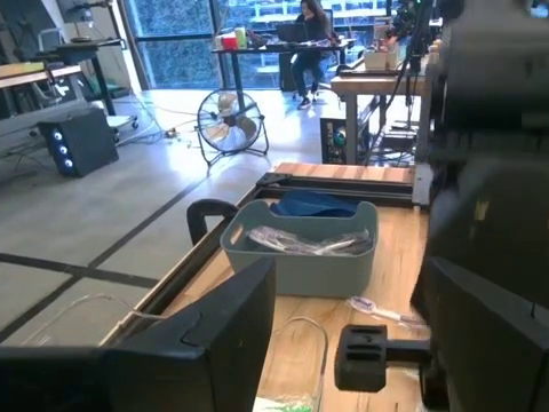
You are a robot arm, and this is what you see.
Operator: How far left or right of the fingertips is the grey bin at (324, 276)?
Robot: 0.9 cm left
Operator: From the end effector's own viewpoint, up or down to point at the grey bin?
Robot: down
Operator: With 50 cm more along my pointing direction, would I still be short of the grey bin? True or false?
Robot: false
